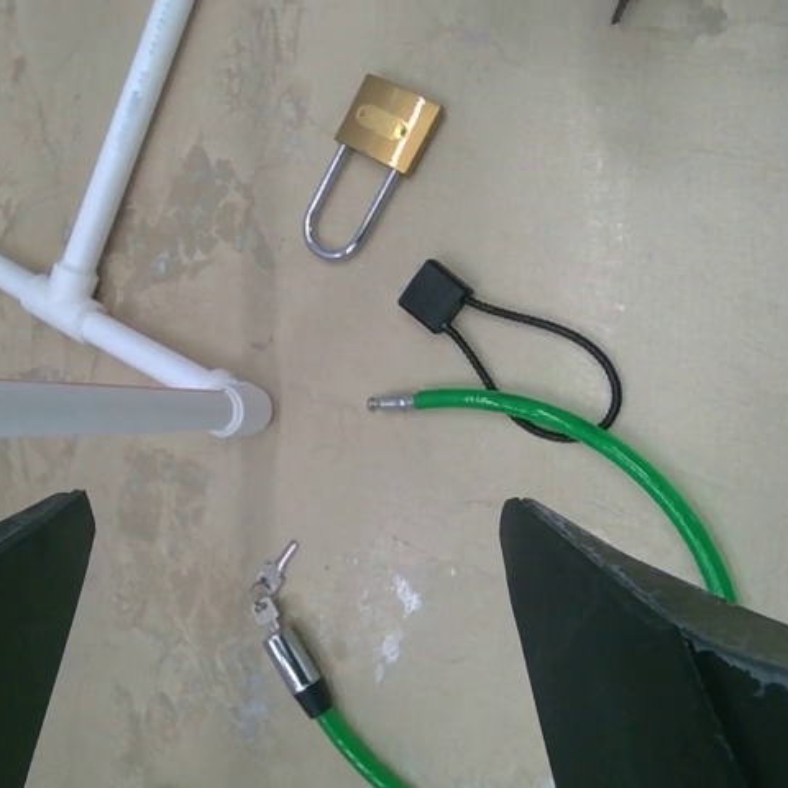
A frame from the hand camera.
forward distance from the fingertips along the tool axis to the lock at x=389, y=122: 33.2 cm.
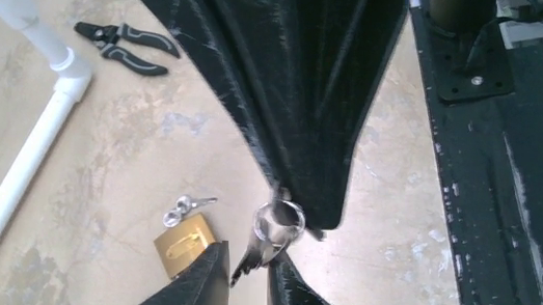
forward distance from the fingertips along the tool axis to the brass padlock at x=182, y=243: 16.5 cm.
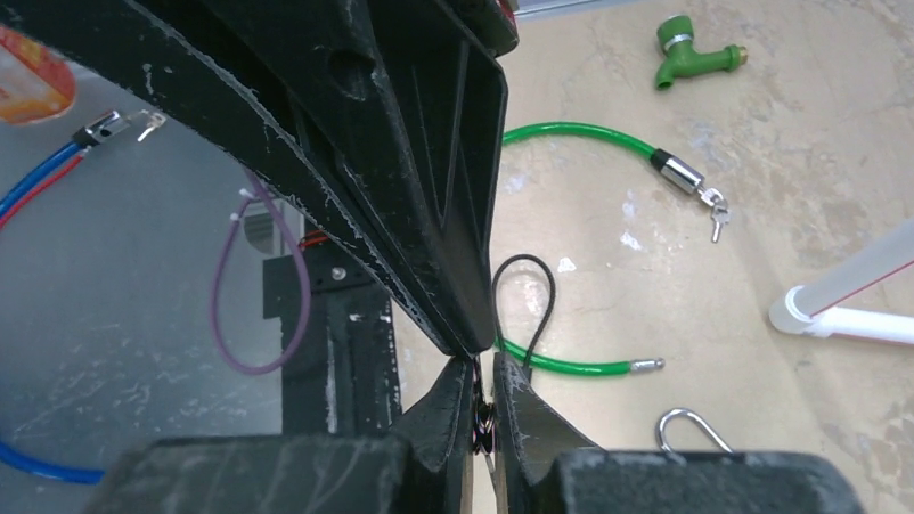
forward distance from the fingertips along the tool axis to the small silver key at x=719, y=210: 31.6 cm.
